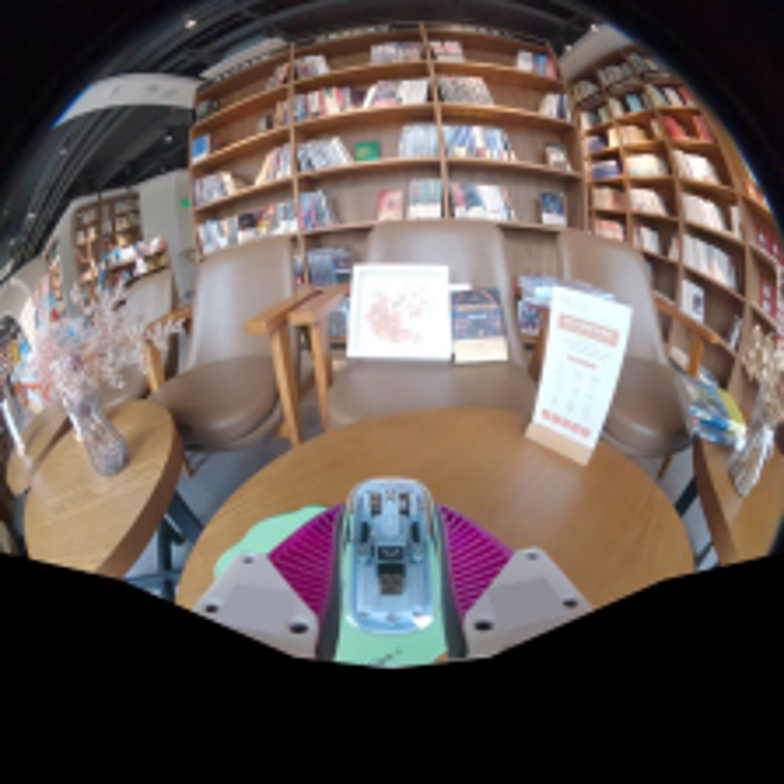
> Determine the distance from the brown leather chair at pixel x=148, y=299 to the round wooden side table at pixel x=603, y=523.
Approx. 165.3 centimeters
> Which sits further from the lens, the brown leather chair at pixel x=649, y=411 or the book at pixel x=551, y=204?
The book
